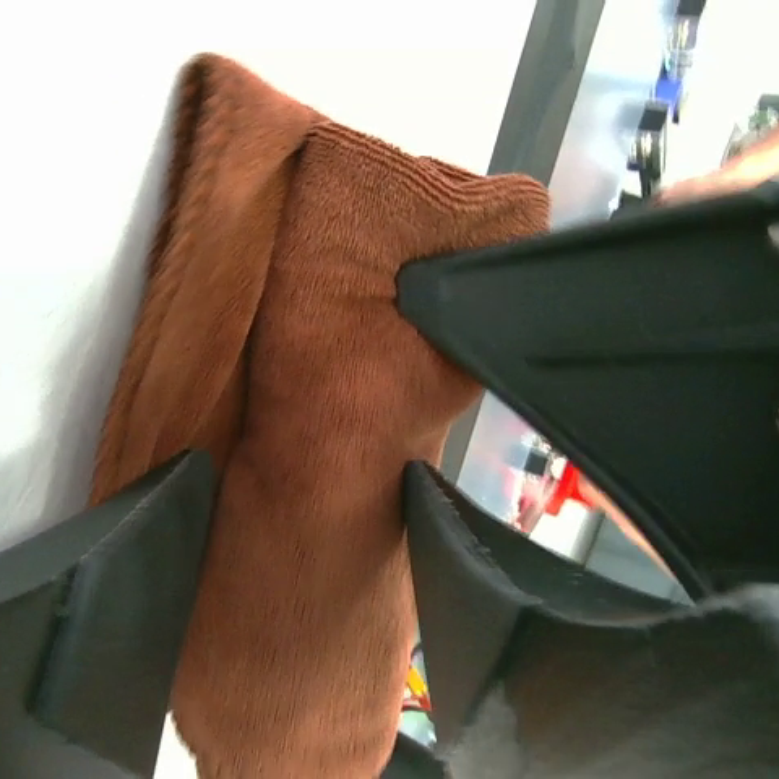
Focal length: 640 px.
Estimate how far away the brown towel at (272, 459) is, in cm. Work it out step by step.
True size ≈ 14.6 cm
Endpoints: (188, 745), (368, 138)
Size in the image = √((368 − 188)² + (745 − 138)²) = 633 px
Distance from the camera = focal length × true size ÷ size in the image = 640 × 14.6 ÷ 633 = 14.8 cm
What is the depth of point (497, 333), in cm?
13.2
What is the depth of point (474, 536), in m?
0.096
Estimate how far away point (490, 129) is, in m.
0.270
